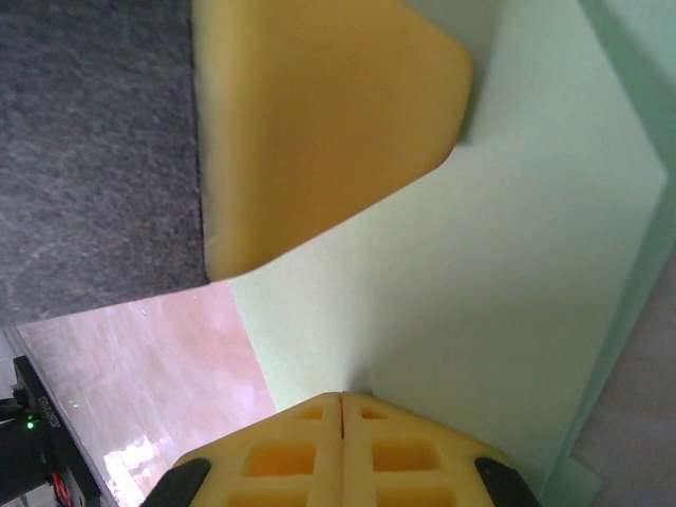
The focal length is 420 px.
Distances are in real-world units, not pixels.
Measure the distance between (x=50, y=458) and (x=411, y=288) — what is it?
0.401 m

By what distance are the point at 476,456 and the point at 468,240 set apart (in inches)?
1.33

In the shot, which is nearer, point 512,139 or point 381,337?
point 512,139

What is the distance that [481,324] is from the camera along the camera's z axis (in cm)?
6.8

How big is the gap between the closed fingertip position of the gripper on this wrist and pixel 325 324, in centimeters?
2.1

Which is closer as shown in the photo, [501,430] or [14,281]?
[14,281]

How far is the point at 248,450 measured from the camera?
0.222ft

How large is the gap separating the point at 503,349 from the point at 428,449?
0.021 metres

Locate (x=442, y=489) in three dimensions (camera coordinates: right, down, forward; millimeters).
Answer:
(15, 33, 58)

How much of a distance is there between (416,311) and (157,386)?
0.460ft

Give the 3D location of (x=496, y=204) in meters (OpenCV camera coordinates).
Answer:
(0.024, -0.008, 0.062)

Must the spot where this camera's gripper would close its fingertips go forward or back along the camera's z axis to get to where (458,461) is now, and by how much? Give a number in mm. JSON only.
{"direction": "back", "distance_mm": 30}

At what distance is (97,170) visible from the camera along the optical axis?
0.126 ft

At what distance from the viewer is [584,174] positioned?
53mm

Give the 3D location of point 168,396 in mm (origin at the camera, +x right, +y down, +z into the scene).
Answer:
(-69, 57, 169)

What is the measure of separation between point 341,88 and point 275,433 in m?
0.058

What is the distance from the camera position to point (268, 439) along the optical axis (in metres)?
0.071

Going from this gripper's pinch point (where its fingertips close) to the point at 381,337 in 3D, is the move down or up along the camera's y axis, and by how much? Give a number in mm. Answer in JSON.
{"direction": "up", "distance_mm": 19}

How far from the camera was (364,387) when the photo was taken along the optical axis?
3.52 inches

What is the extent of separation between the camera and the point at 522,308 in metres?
0.063

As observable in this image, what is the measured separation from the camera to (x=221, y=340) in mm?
129

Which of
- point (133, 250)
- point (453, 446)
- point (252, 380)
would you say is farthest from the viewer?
point (252, 380)

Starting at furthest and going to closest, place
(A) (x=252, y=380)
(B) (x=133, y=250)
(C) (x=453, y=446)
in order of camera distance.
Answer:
1. (A) (x=252, y=380)
2. (C) (x=453, y=446)
3. (B) (x=133, y=250)

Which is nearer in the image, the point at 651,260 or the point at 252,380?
the point at 651,260

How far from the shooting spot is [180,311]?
0.474ft

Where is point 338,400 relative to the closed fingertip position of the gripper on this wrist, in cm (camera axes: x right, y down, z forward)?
(-0.1, -0.6, -0.9)

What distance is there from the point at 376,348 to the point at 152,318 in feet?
0.368
